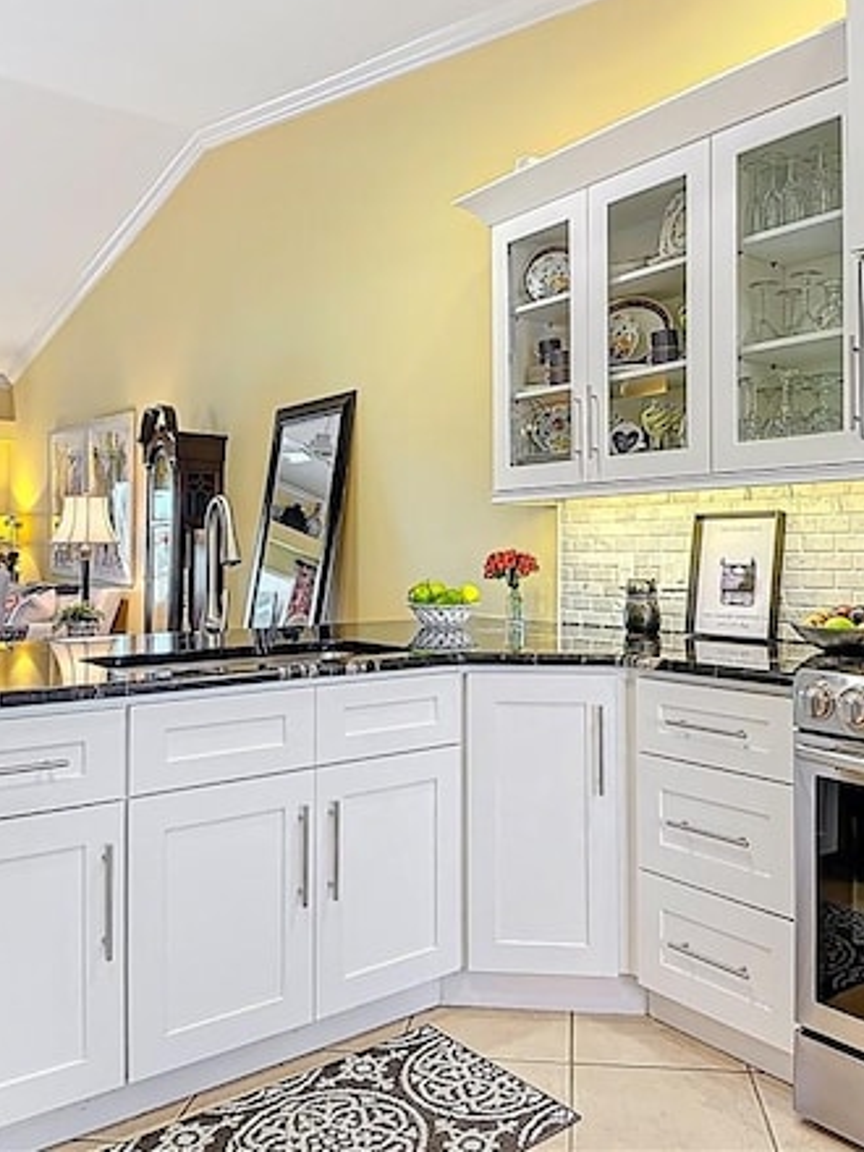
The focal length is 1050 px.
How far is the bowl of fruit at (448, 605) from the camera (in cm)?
313.3
